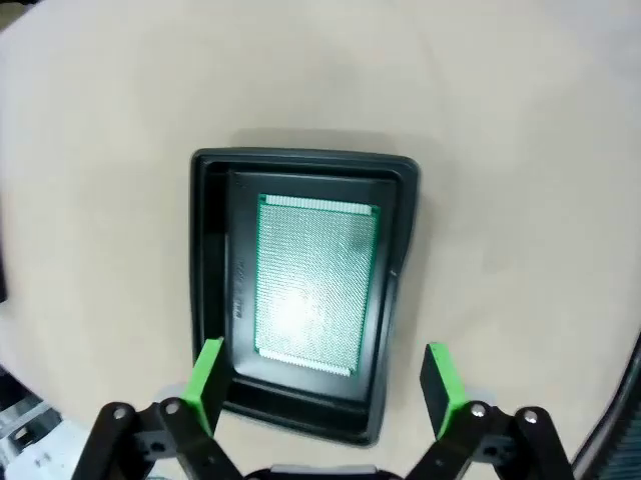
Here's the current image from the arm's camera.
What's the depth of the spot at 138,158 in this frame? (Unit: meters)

The depth is 0.263m.

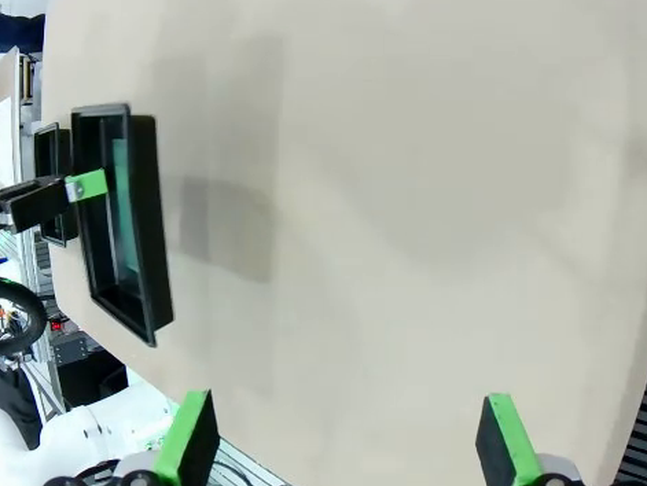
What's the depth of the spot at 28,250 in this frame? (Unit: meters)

The depth is 1.612m.

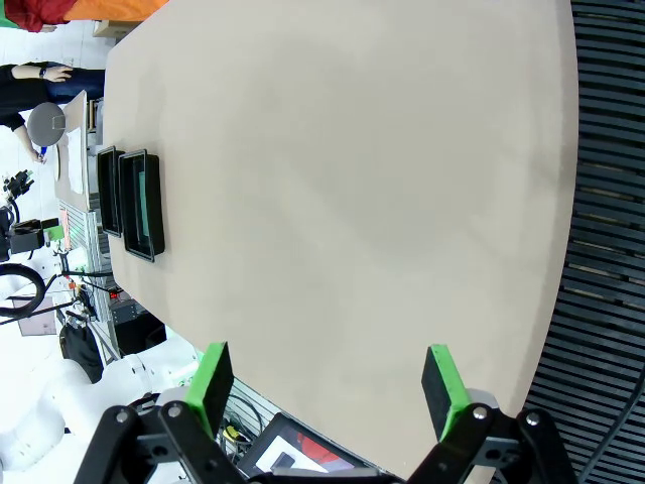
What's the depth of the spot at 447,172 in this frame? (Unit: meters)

The depth is 0.251m.

